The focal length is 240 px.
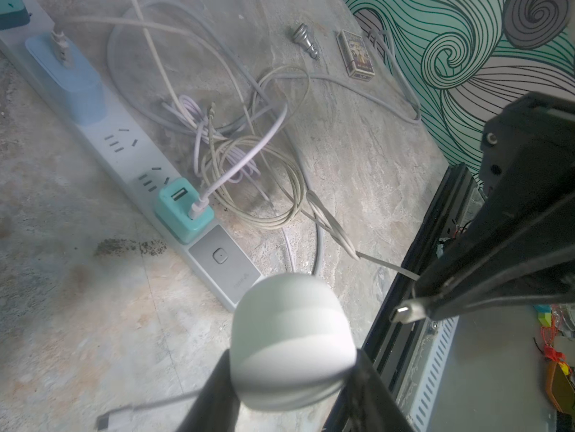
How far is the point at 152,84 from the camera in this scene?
0.926ft

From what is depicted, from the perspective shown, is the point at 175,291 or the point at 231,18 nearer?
the point at 175,291

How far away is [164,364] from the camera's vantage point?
0.707 feet

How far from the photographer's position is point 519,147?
0.11 m

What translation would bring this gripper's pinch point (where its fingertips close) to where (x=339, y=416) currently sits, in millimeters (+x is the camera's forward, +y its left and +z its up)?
(187, -61, -170)

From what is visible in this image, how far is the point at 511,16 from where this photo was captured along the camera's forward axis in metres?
0.47

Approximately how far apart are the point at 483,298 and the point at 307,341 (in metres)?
0.08

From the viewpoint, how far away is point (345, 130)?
0.43 meters

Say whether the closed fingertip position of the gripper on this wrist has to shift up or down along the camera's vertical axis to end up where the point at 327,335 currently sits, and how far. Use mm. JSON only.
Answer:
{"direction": "up", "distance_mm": 20}

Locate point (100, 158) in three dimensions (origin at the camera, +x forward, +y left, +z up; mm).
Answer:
(218, 166, 48)

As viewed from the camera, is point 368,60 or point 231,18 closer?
point 231,18

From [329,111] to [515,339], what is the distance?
599 mm

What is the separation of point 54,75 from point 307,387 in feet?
0.81

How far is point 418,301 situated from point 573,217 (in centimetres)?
6.2

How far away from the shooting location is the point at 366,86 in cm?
50.1

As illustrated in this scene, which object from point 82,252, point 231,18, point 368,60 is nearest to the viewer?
point 82,252

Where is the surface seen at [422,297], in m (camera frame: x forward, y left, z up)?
(0.110, -0.062, -0.035)

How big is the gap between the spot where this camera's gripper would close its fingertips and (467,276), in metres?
0.08

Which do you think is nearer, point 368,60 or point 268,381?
point 268,381

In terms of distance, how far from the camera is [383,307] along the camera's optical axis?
359mm

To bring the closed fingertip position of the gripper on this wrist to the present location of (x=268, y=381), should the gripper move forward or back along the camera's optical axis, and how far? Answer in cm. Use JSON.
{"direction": "back", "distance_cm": 2.3}

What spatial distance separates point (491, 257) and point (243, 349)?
0.342ft

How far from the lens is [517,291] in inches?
3.82

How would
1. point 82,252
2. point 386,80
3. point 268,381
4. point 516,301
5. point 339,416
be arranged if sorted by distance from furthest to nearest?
1. point 386,80
2. point 339,416
3. point 82,252
4. point 516,301
5. point 268,381

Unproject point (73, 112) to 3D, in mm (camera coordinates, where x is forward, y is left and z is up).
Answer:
(197, 171, 77)

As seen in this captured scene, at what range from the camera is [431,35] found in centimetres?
55.4

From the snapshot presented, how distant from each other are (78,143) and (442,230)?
1.871ft
